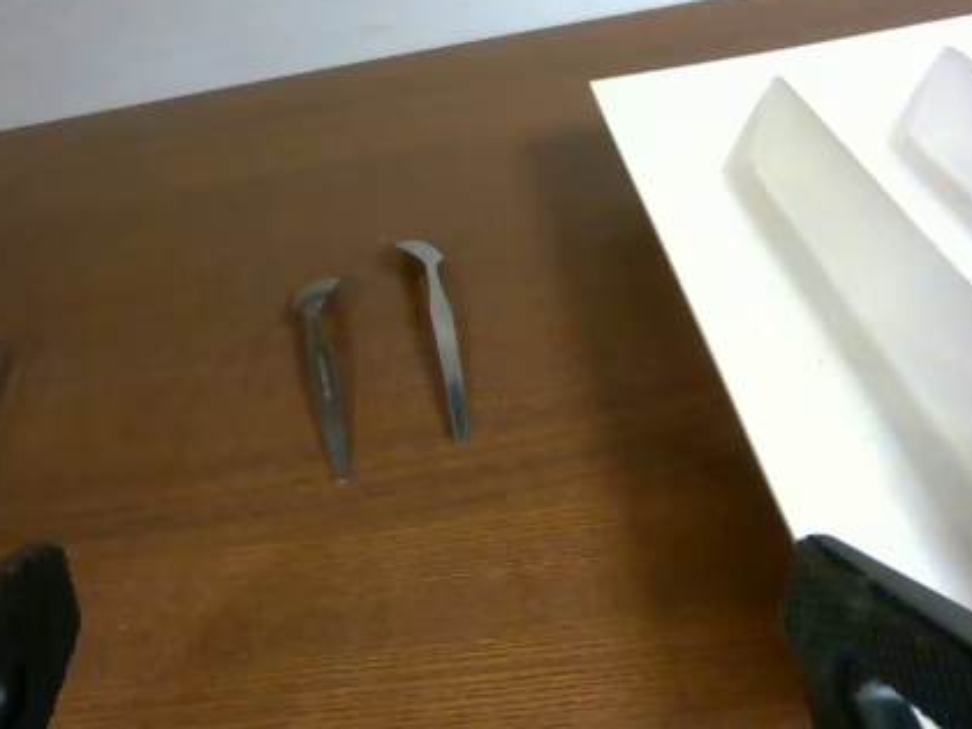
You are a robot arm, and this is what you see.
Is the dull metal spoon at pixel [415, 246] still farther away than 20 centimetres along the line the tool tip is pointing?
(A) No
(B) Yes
B
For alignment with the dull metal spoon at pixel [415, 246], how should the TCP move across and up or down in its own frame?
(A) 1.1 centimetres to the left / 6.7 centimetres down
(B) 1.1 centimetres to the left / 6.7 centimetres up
A
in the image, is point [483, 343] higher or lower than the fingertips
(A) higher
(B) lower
A
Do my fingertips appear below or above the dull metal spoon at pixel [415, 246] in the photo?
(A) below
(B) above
A
